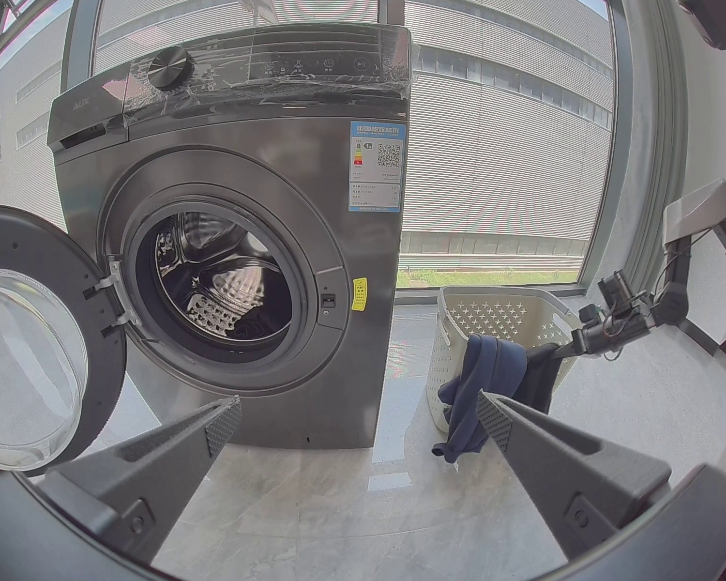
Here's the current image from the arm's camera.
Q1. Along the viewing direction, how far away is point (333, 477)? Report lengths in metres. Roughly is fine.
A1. Its depth is about 0.54 metres.

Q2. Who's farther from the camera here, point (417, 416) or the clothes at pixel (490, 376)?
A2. It would be point (417, 416).

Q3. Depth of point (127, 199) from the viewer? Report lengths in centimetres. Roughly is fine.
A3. 27 centimetres from the camera.

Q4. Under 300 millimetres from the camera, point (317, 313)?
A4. no

